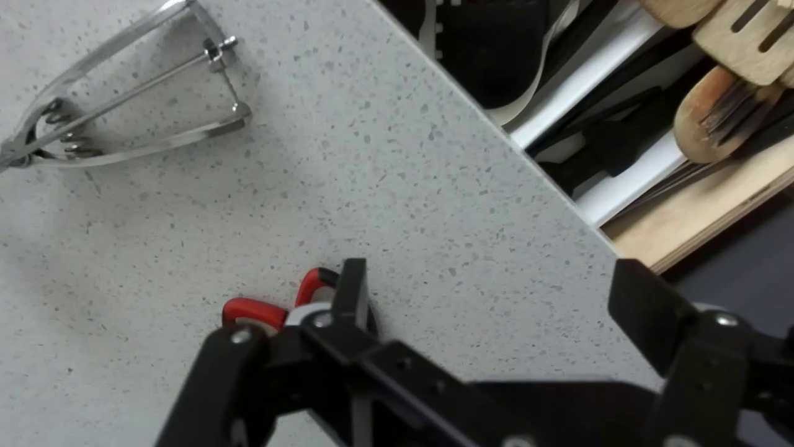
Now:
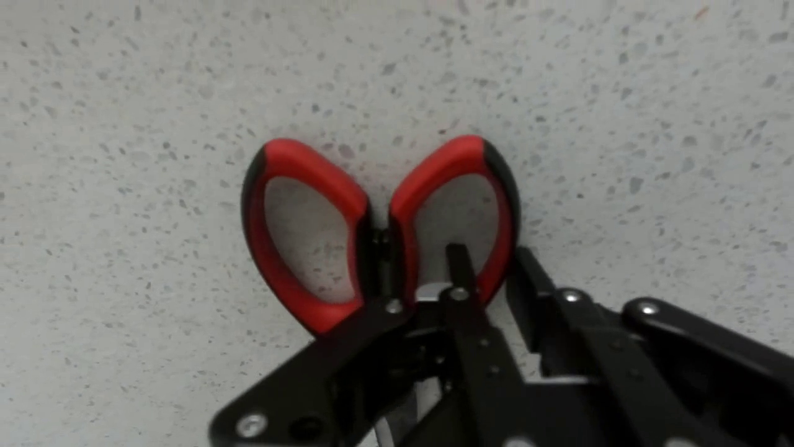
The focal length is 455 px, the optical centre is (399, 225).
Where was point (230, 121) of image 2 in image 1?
[232, 281]
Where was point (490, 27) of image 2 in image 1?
[342, 216]
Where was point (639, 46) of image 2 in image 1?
[417, 210]
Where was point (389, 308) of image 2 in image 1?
on the gripper
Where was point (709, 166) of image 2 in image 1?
[487, 254]
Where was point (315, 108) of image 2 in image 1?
[271, 267]
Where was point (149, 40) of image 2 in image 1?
[188, 253]
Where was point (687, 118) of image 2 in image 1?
[461, 235]
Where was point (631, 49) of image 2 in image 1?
[414, 211]
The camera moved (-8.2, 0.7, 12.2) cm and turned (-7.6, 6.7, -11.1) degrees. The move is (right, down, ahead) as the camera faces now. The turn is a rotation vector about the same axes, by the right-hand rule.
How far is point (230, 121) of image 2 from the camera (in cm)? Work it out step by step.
In image 1: (232, 281)
Lens distortion: small
Without the rotation = (232, 281) rotated by (7.6, -6.7, 11.1) degrees = (167, 182)
Shift in x = 167 - 230 = -63 px
Pixels from centre = 167 - 399 = -232 px
Depth = (focal length × move right - pixels from centre × move ahead) / shift = (455 × (-8.2) - (-232) × 12.2) / (-63) = (-3731 - (-2830.4)) / (-63) = -900.6 / (-63) = 14.3 cm
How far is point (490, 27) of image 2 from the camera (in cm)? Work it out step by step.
In image 1: (342, 216)
Lens distortion: small
Without the rotation = (342, 216) rotated by (7.6, -6.7, 11.1) degrees = (295, 138)
Shift in x = 295 - 490 = -195 px
Pixels from centre = 295 - 399 = -104 px
Depth = (focal length × move right - pixels from centre × move ahead) / shift = (455 × (-8.2) - (-104) × 12.2) / (-195) = (-3731 - (-1268.8)) / (-195) = -2462.2 / (-195) = 12.6 cm
